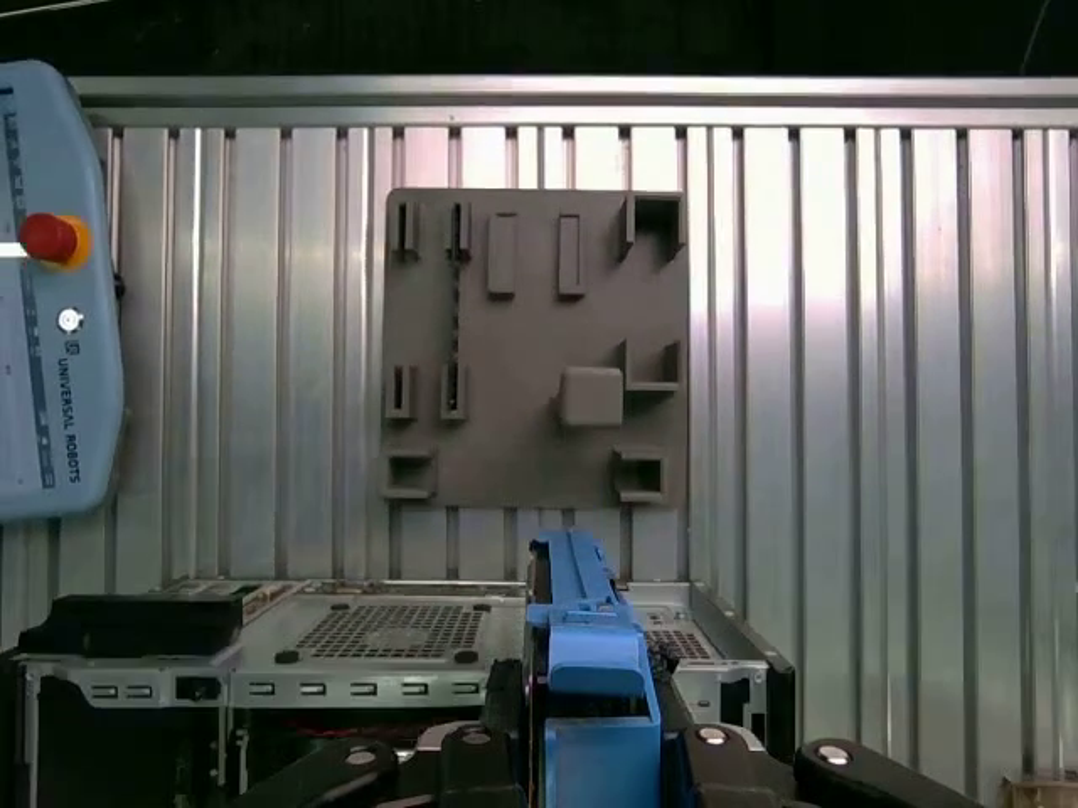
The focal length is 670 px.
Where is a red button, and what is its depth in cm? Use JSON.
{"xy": [46, 236], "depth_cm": 40.1}
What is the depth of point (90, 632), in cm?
30.7
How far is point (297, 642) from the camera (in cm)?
32.3
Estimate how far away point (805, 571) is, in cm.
45.8
